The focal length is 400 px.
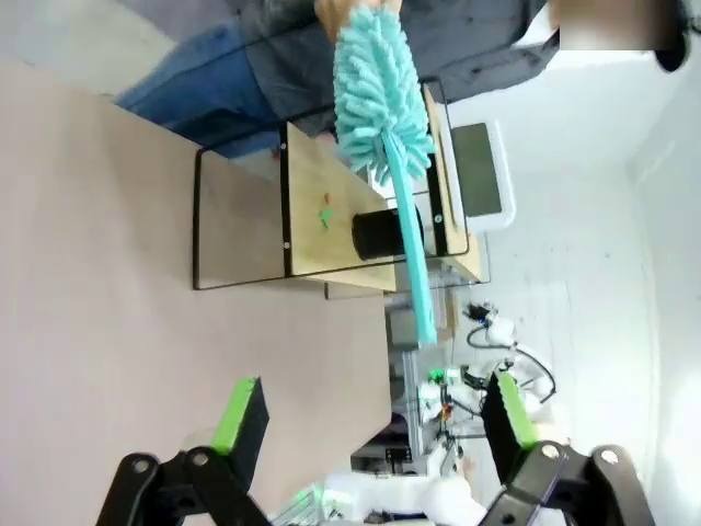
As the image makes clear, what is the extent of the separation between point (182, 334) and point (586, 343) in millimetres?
3495

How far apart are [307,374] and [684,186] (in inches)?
106.53

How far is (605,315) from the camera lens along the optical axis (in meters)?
2.988

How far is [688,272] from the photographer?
2088mm

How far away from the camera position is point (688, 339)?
83.84 inches

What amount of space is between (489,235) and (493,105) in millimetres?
1419

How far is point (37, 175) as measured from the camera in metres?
0.306

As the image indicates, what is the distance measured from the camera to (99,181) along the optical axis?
383 millimetres

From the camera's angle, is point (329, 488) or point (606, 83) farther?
point (606, 83)

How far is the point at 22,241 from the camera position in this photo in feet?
0.950

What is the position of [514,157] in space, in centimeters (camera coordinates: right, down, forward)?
(137.8, -94.2, 308.3)

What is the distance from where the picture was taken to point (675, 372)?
2.350 metres

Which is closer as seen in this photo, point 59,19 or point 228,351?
point 228,351

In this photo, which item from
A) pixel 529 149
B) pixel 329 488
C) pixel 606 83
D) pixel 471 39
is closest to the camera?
pixel 471 39

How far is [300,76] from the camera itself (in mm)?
768

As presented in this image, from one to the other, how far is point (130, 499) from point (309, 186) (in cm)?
46.9

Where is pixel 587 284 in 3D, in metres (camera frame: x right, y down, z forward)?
(2.093, 0.139, 3.095)
